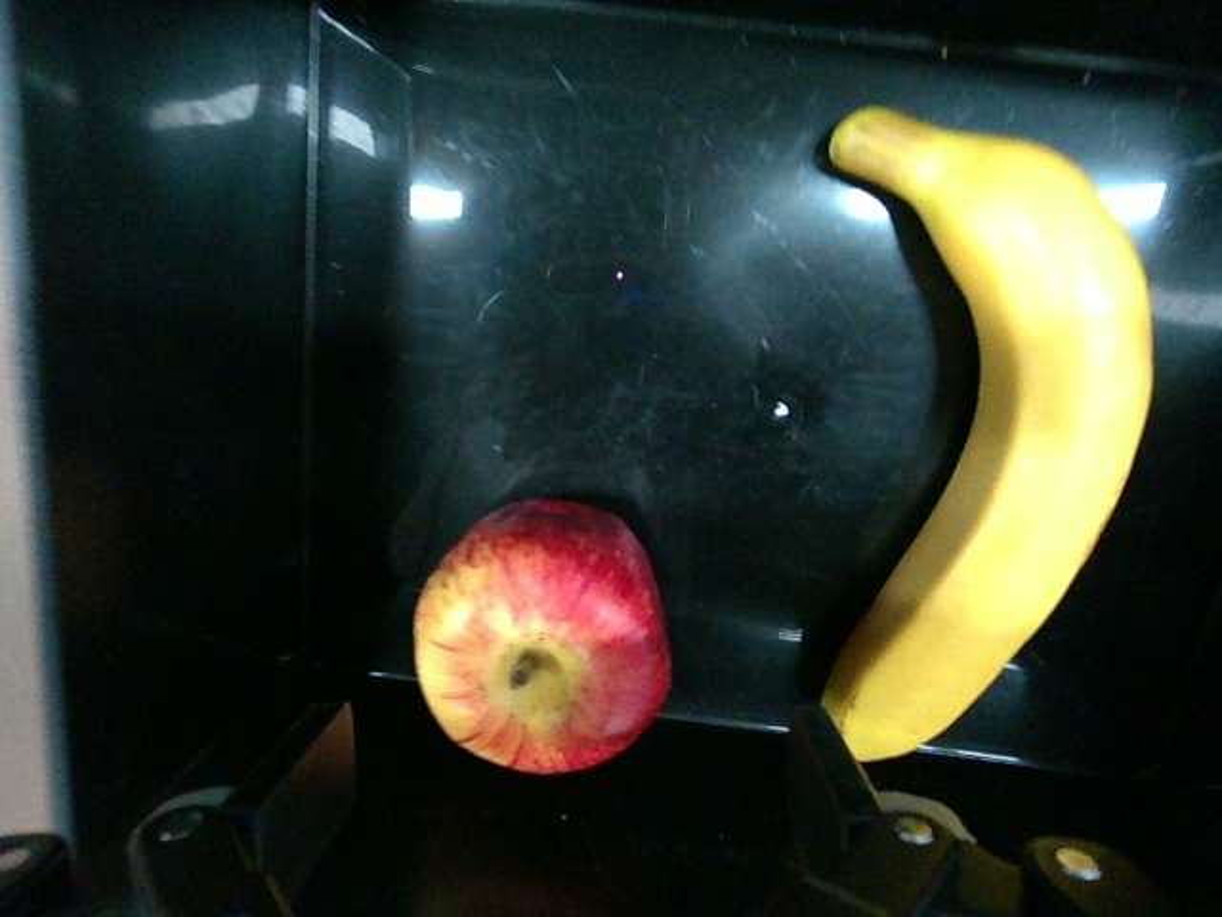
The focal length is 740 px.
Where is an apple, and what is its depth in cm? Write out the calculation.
Position in the image: (545, 635)
Endpoints: (417, 659), (663, 616)
Span in the image = √((663 - 417)² + (659 - 616)²) = 250 px
Physical span ≈ 6.4 cm
Distance = focal length × physical span / span in the image = 740 × 6.4 / 250 = 18.9 cm
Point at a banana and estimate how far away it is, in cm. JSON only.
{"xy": [1011, 421], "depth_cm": 19.4}
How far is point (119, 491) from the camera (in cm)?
16.2
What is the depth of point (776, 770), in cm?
24.3
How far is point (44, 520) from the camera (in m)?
0.145
